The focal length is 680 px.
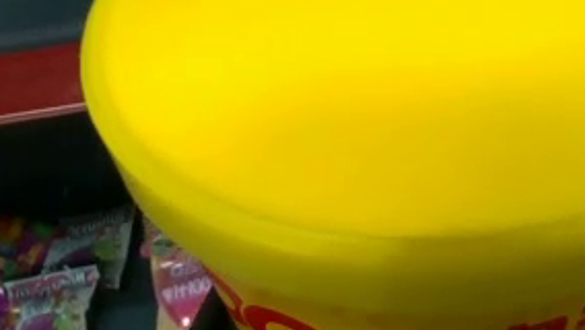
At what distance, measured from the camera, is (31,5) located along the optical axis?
1.523 ft

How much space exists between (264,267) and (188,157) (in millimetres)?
11

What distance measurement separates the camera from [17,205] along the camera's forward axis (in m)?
0.934

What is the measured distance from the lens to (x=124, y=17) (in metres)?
0.065

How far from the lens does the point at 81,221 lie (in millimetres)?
900

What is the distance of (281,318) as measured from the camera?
0.060 metres

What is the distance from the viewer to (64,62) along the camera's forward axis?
43.2 centimetres

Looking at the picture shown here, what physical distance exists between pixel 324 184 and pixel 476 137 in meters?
0.013

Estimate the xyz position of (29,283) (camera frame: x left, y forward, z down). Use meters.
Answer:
(0.300, 0.805, 0.140)

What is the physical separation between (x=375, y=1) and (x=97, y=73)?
26mm

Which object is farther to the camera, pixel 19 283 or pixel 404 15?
pixel 19 283

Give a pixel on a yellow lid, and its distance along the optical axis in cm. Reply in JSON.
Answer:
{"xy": [429, 69], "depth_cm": 5.7}

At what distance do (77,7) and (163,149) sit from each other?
42.3 centimetres

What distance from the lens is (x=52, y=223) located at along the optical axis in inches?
36.04

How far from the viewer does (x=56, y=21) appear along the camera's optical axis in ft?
1.441

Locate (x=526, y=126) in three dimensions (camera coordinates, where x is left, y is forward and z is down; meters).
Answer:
(-0.019, 0.052, -0.003)

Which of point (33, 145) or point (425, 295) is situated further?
point (33, 145)
